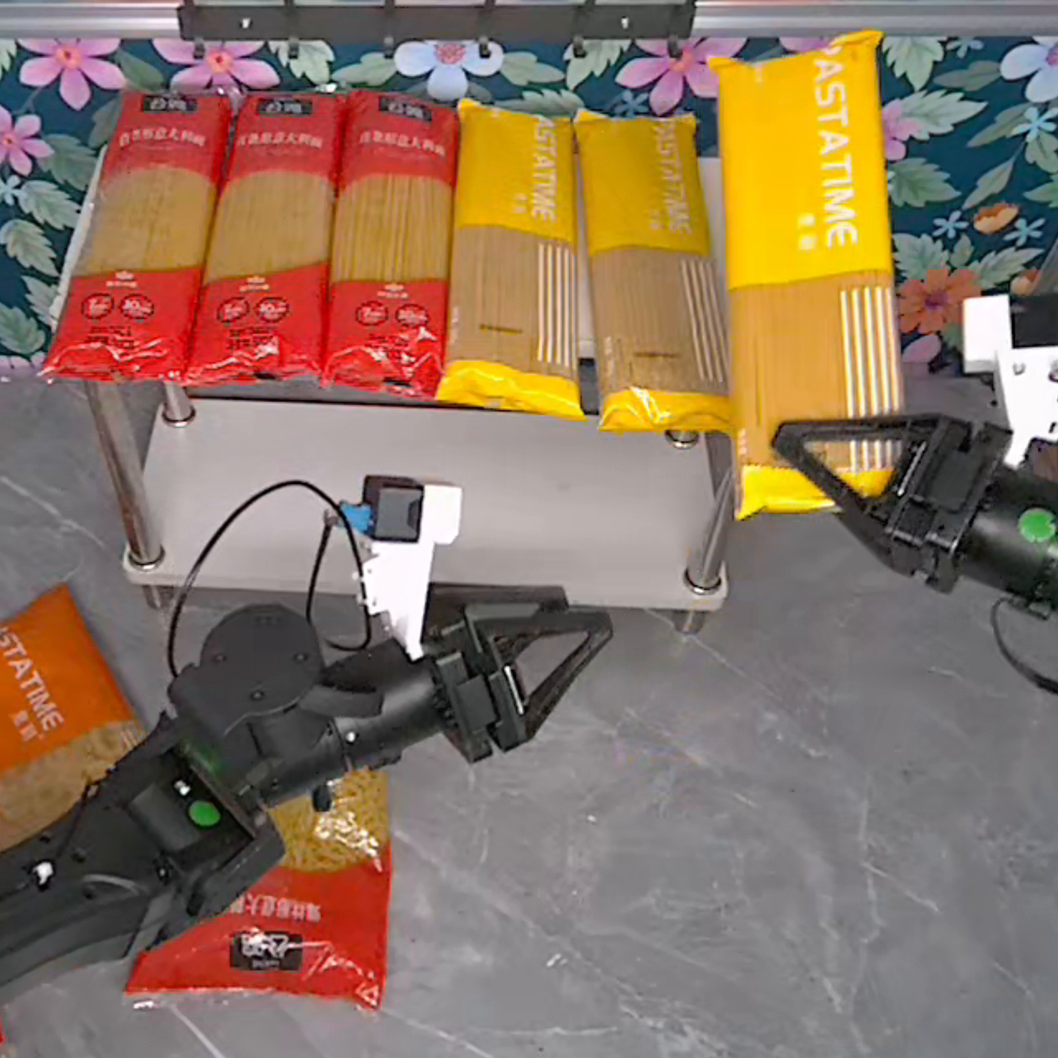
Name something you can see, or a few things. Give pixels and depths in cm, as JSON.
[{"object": "black hook rail", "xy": [291, 25], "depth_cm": 93.8}]
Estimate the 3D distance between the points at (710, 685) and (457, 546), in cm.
47.2
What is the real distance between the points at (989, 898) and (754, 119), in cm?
60.6
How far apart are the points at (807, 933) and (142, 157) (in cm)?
73.5
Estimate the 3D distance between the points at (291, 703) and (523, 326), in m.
0.304
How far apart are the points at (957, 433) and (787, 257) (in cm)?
13.7
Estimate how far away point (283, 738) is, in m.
0.573
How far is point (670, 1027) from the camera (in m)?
0.840
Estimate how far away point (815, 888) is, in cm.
90.2
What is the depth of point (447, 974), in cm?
86.3
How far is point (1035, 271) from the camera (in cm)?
116.9
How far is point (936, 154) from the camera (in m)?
1.059
